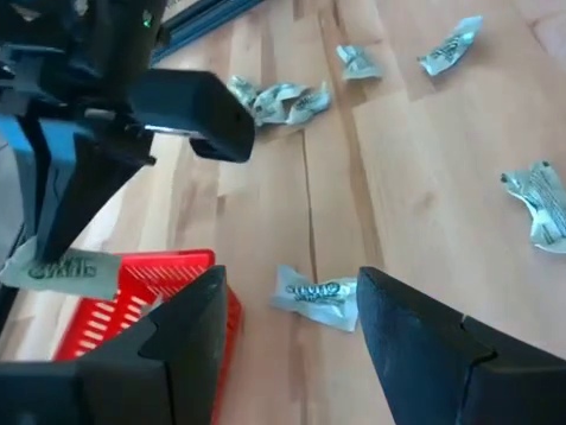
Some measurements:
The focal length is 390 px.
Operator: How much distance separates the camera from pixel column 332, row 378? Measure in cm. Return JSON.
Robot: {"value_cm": 21.4}
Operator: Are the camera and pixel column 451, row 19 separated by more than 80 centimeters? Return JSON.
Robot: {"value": false}
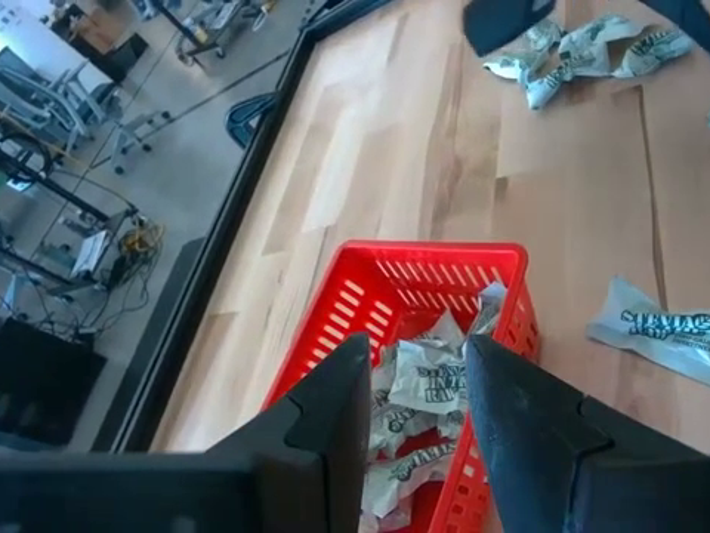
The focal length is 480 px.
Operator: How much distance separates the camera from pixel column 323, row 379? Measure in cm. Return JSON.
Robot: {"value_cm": 8.0}
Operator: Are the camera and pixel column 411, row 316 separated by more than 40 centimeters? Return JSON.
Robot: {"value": false}
